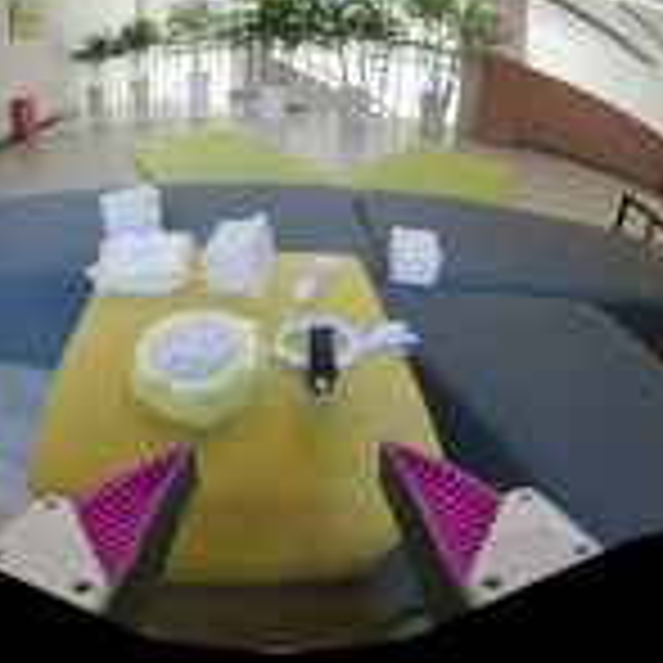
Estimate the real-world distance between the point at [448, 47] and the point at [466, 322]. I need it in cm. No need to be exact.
About 444 centimeters
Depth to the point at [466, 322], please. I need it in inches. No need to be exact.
About 24 inches
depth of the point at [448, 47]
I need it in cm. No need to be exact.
About 349 centimeters
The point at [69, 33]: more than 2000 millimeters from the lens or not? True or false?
True
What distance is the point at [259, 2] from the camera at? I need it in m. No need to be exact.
About 2.71 meters
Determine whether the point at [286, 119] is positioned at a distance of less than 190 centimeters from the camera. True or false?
False
